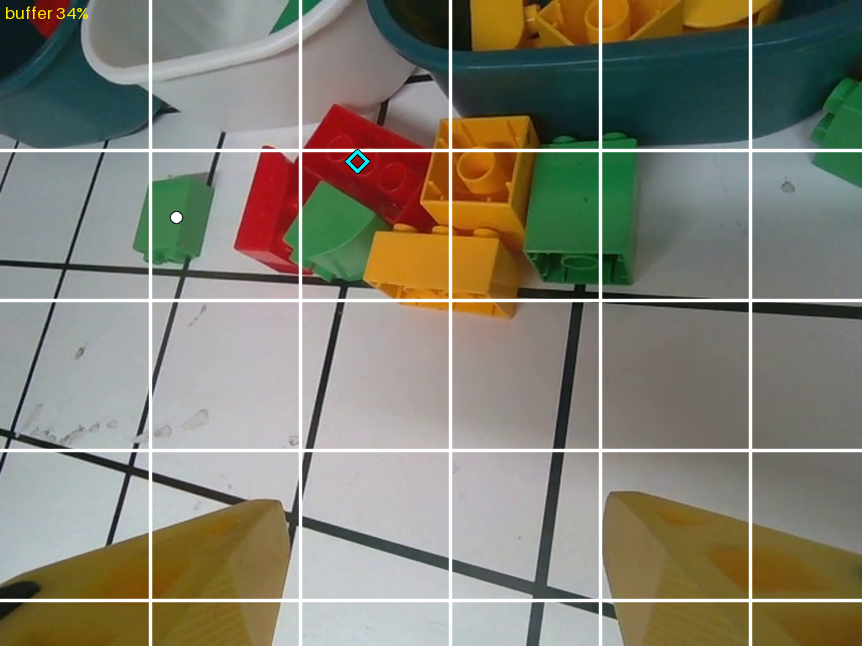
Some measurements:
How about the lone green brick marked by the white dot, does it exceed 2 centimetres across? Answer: yes
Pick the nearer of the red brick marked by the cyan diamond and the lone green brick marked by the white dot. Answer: the red brick
